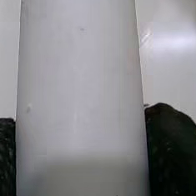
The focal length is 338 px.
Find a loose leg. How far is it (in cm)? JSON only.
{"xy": [80, 107], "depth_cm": 7.7}
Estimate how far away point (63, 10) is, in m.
0.09
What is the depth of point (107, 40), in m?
0.09
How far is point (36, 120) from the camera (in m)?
0.08
